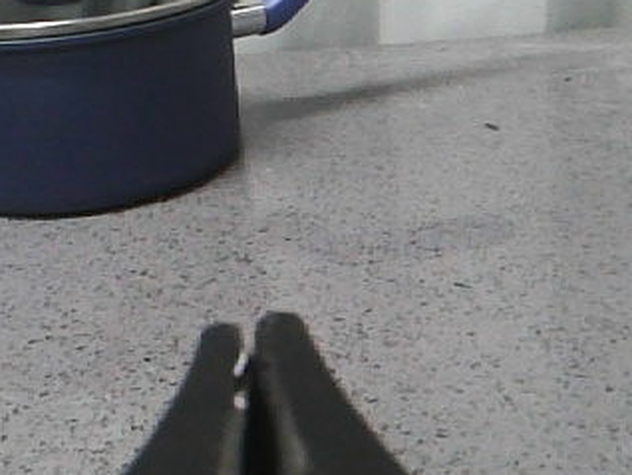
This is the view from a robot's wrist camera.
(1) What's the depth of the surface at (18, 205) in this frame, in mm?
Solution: Around 436 millimetres.
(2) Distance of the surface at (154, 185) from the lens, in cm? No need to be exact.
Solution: Approximately 44 centimetres.
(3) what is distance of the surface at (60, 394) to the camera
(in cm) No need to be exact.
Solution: The depth is 31 centimetres.
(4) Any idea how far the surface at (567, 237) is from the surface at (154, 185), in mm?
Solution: I'd say 180 millimetres.
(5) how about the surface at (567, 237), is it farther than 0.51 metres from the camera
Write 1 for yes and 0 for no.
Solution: 0
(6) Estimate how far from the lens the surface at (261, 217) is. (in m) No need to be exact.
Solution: 0.43 metres, roughly.
